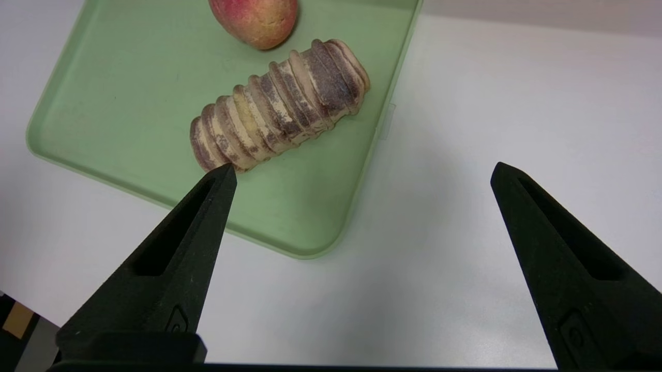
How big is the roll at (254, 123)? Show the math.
Actual size ≈ 14.9 cm
Opposite edges: (195, 158), (359, 61)
Size in the image = √((359 - 195)² + (158 - 61)²) = 191 px
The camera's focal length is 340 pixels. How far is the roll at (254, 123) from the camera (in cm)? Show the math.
Distance = focal length · actual size / size in the image = 340 · 14.9 / 191 = 26.5 cm
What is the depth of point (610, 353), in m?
0.064
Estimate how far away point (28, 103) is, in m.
0.392
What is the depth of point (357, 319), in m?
0.244
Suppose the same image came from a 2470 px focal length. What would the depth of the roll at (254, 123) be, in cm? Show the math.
Distance = focal length · actual size / size in the image = 2470 · 14.9 / 191 = 192.7 cm
